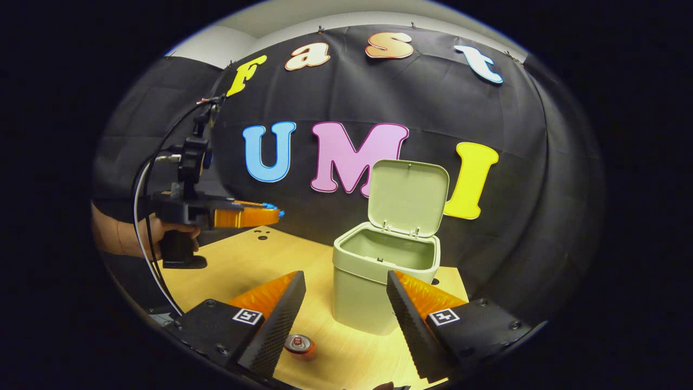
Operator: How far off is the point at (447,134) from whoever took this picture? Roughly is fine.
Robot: About 0.46 m.
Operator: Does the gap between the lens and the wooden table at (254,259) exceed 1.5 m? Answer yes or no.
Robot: No.
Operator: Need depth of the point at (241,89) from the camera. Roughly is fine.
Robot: About 0.60 m.
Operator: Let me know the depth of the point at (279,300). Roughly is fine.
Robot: About 0.09 m.
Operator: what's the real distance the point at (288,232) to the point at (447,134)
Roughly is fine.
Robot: About 0.87 m.
